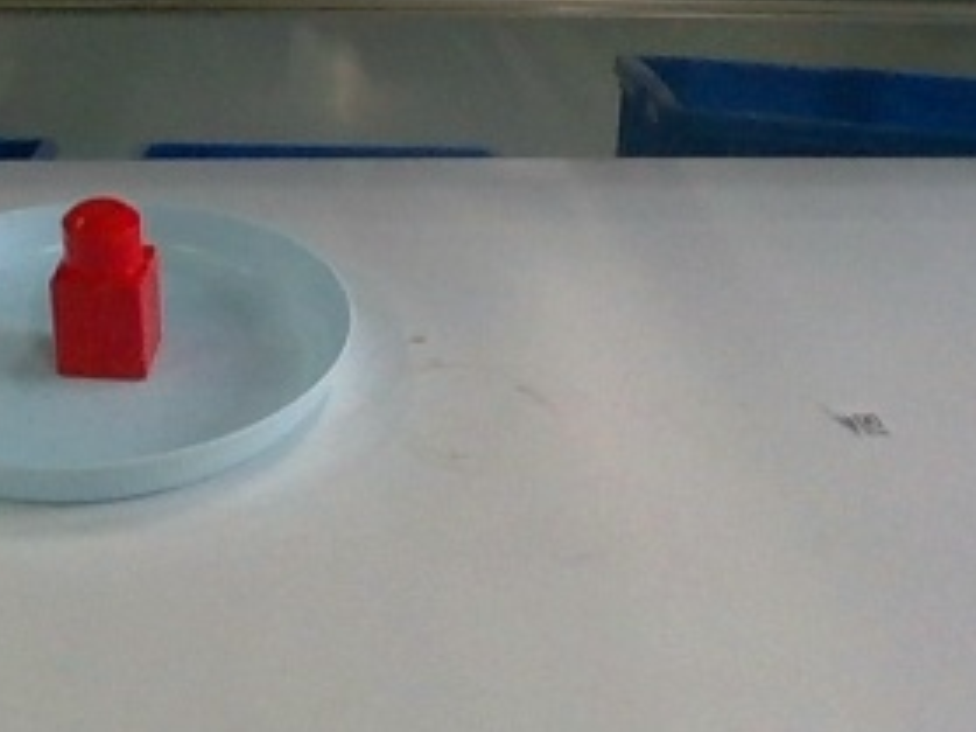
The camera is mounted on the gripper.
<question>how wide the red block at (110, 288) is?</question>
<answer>35 mm</answer>
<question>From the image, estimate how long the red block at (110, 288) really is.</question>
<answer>61 mm</answer>
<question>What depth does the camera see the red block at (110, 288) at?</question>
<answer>457 mm</answer>
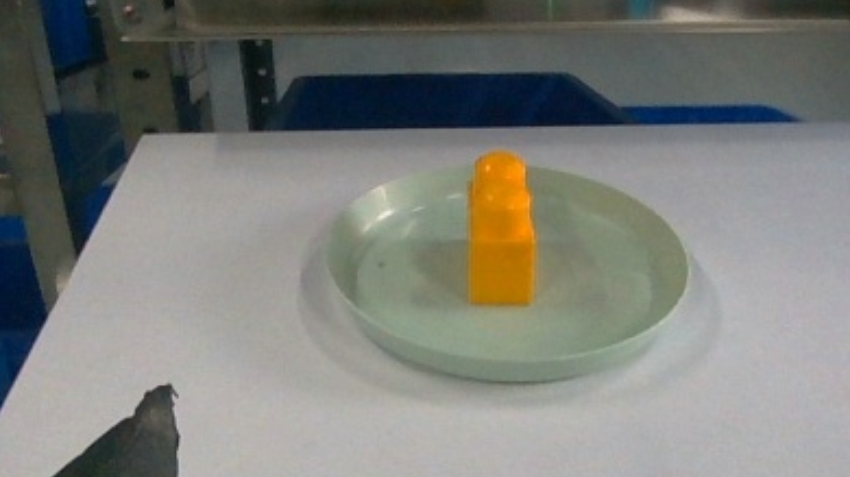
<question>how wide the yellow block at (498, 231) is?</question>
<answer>29 mm</answer>
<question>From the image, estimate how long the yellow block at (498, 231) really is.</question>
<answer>74 mm</answer>
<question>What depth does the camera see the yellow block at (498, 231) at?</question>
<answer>394 mm</answer>
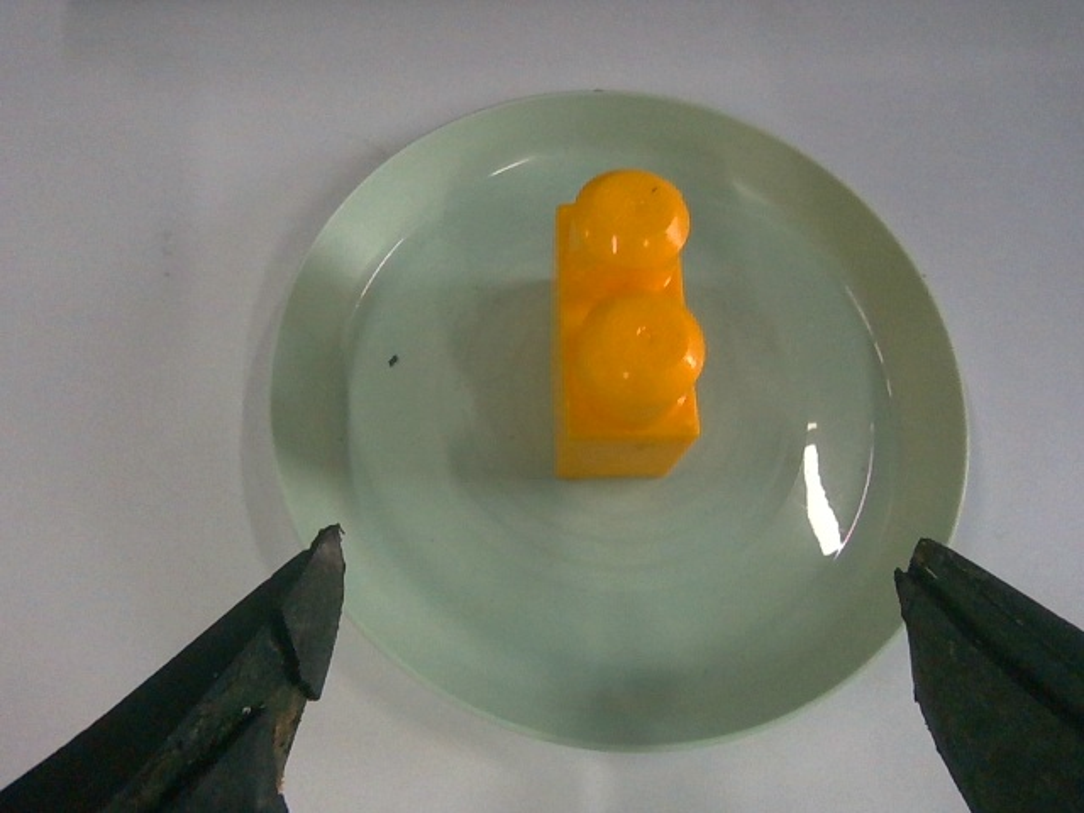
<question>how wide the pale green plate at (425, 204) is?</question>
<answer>185 mm</answer>
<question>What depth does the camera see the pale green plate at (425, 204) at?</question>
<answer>212 mm</answer>
